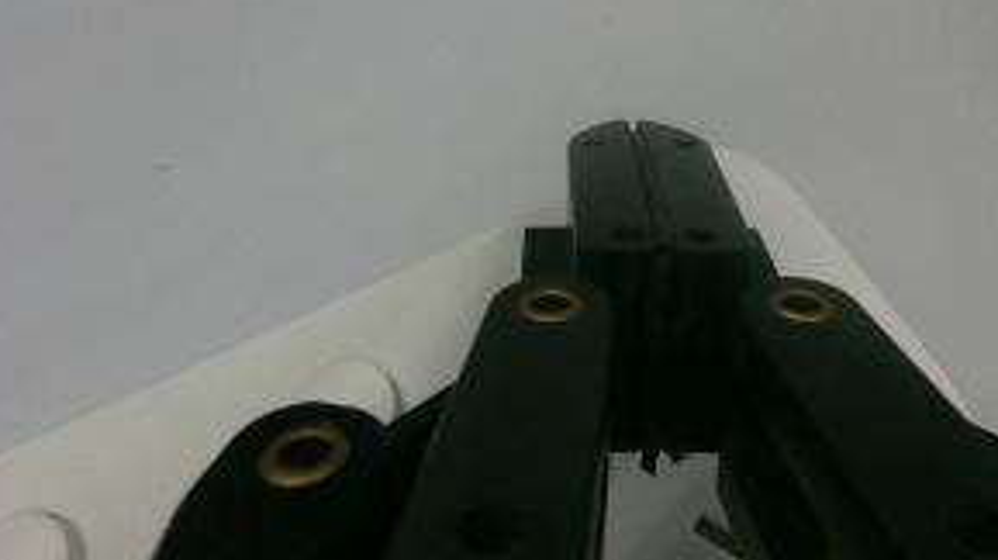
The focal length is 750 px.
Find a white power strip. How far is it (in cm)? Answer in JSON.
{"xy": [22, 540], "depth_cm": 9.2}
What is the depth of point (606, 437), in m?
0.066
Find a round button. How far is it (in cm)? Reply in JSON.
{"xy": [350, 381], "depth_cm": 10.1}
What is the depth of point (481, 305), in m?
0.107
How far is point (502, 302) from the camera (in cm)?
7.7
